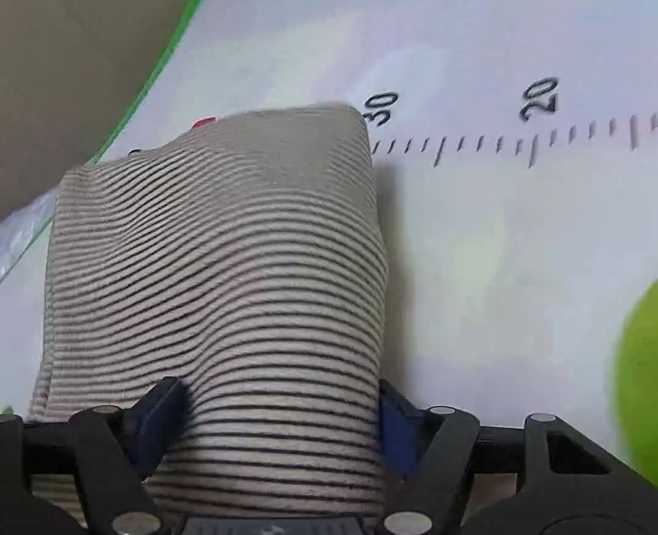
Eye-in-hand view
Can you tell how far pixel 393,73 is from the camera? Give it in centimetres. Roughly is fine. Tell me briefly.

Measured from the camera, pixel 393,73 is 28 cm away.

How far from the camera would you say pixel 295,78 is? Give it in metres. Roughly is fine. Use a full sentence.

Relative to the camera, pixel 295,78 sits at a depth of 0.35 m.

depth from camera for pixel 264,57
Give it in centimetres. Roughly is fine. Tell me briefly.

The camera sees pixel 264,57 at a depth of 40 cm.

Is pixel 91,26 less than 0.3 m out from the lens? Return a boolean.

False

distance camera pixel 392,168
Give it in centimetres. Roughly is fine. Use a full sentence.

Seen from the camera, pixel 392,168 lies at a depth of 23 cm.

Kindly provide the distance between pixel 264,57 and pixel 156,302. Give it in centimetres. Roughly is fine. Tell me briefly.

Between pixel 264,57 and pixel 156,302, the distance is 33 cm.

